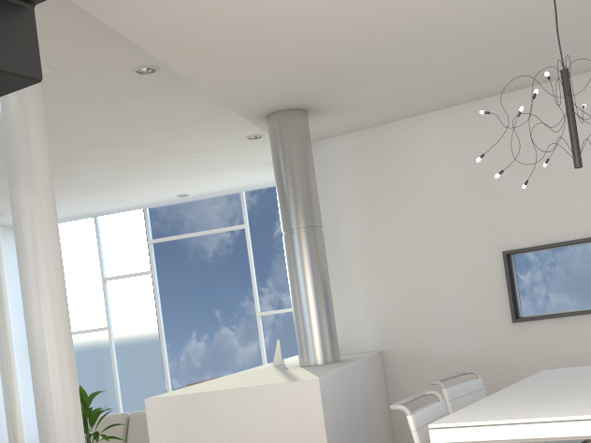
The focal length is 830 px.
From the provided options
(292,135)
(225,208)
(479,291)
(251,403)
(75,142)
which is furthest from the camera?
(225,208)

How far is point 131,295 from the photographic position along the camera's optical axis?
824 centimetres

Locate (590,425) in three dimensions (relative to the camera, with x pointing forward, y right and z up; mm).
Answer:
(2124, 772, -533)

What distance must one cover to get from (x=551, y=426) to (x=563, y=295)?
8.36 feet

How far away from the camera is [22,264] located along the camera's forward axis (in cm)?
279

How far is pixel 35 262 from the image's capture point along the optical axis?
109 inches

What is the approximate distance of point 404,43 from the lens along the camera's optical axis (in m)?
3.63

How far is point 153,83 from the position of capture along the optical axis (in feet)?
14.4

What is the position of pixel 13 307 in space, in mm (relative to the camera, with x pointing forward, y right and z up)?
(8073, -2753, -837)

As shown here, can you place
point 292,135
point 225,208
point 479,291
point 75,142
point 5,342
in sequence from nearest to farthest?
point 292,135, point 479,291, point 75,142, point 5,342, point 225,208

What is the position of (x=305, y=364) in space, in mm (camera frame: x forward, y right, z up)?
(4305, 51, -753)

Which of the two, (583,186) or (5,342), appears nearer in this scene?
(583,186)

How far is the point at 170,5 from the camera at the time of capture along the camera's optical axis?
9.51 ft

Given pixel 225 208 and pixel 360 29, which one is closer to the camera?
pixel 360 29

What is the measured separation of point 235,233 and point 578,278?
410 centimetres

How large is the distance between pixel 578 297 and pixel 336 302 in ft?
4.79

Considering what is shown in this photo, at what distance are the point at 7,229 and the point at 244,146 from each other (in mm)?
3320

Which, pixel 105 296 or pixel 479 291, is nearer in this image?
pixel 479 291

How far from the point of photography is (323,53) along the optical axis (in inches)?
142

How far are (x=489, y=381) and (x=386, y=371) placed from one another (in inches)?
25.2

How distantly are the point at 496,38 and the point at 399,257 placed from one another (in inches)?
64.6

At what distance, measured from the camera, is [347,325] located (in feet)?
16.9

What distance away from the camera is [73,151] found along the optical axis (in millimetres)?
5591
